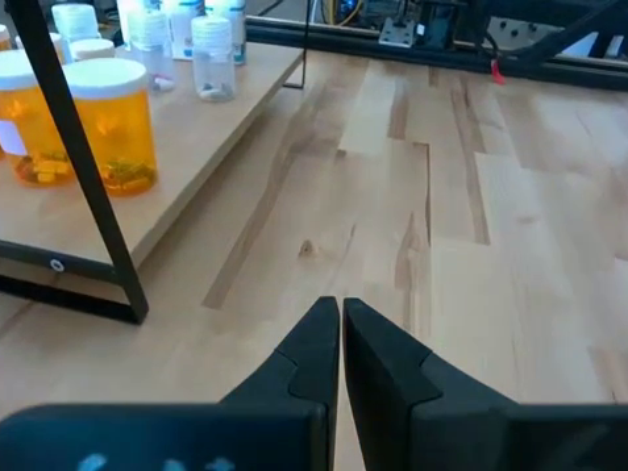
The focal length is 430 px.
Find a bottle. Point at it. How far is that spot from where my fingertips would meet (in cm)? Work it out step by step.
Where the fingertips would meet: at (342, 314), depth: about 11.0 cm
Bottle: at (209, 26), depth: about 33.6 cm
Forward = object depth - fingertip depth = 33.6 - 11.0 = 22.6 cm
Right of the fingertips: about -8.3 cm
Down from the fingertips: about -18.8 cm
Straight-line distance = sqrt(forward^2 + right^2 + down^2) = sqrt(22.6^2 + (-8.3)^2 + (-18.8)^2) = 30.5 cm
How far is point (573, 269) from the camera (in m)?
0.239
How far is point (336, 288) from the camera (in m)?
0.219
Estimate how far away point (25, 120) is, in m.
0.226
